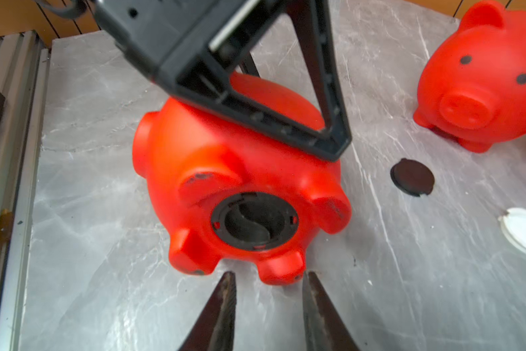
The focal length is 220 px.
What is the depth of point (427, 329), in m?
0.14
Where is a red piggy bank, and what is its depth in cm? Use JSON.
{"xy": [246, 197], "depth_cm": 10.1}
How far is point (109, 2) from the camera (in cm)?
6.8
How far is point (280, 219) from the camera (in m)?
0.11
